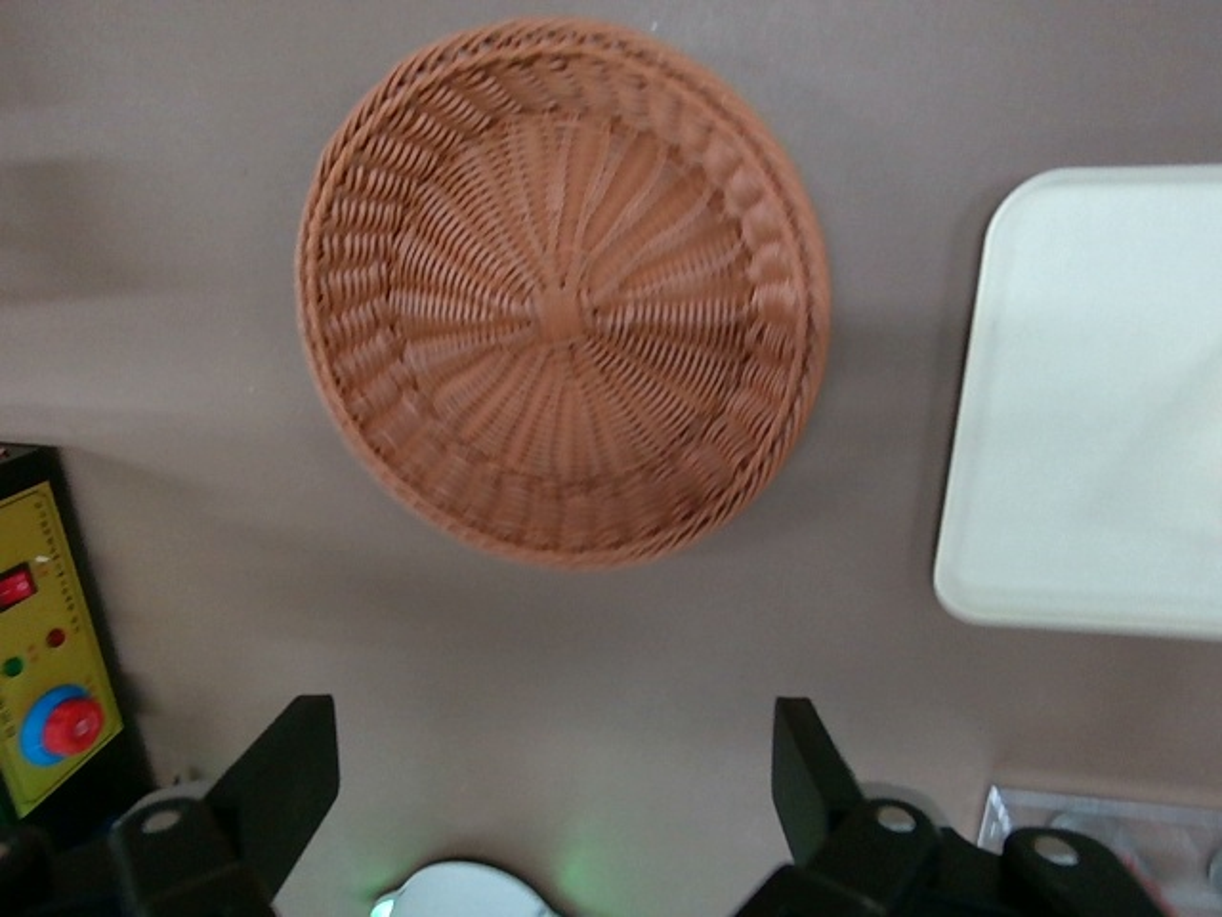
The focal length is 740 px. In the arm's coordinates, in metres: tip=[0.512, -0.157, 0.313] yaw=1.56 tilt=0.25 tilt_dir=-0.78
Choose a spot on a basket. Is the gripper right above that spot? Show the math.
Basket: at (564, 287)
Spot straight below the gripper: (680, 386)
Error right in the picture ≈ -0.068 m
Error up in the picture ≈ 0.057 m
Picture right, in the arm's axes = (cos(yaw), sin(yaw)) = (cos(1.56), sin(1.56)) = (0.011, 1.000)
Picture up, in the arm's axes = (-sin(yaw), cos(yaw)) = (-1.000, 0.011)
Move = error right · picture right + error up · picture up = -0.068 · (0.011, 1.000) + 0.057 · (-1.000, 0.011) = (-0.058, -0.067) m
Target = tip + move = (0.512, -0.157) + (-0.058, -0.067) = (0.454, -0.224) m
Length of the move = √((-0.058)² + (-0.067)²) = 0.089 m
Lined up (within 0.02 m)? 0.089 ≥ 0.02, so no
